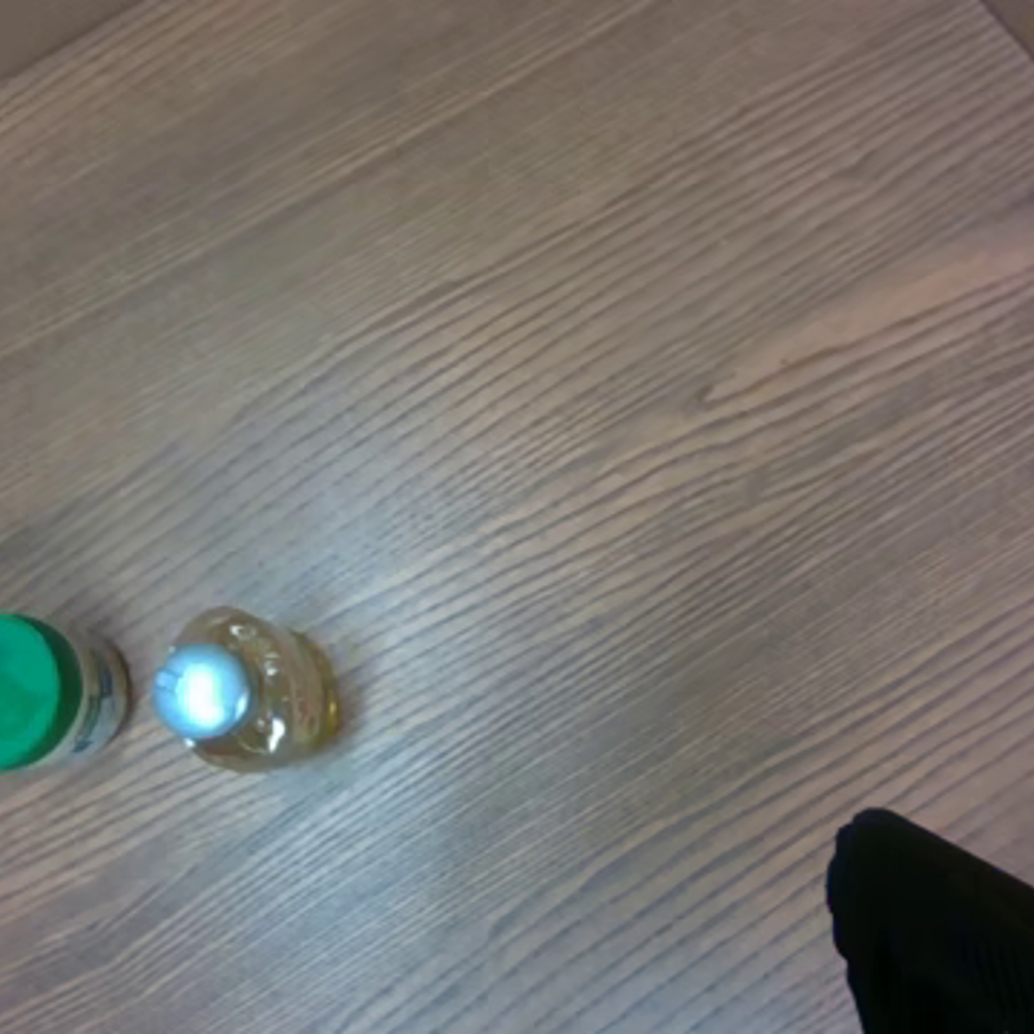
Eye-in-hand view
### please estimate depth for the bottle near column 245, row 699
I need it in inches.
15

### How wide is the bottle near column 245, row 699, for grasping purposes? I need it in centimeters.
6

